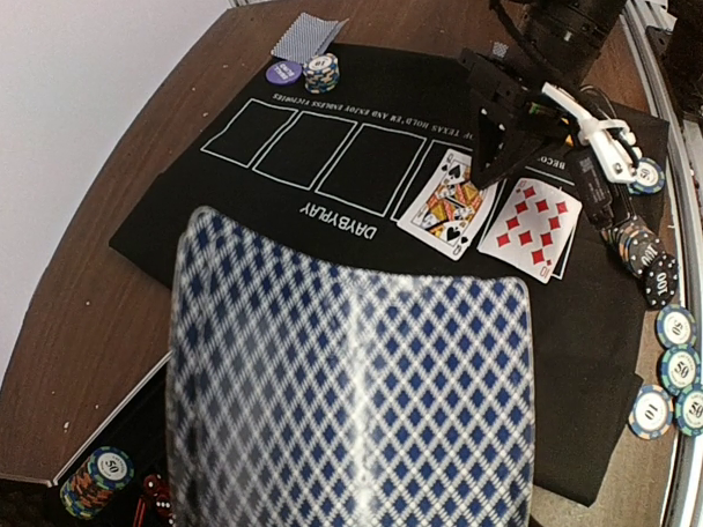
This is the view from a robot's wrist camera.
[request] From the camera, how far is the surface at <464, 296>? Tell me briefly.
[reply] The depth of the surface at <464, 296> is 6.5 cm.
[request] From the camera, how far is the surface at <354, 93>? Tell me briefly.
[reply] The depth of the surface at <354, 93> is 40.6 cm.
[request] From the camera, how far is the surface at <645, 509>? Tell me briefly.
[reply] The depth of the surface at <645, 509> is 17.5 cm.
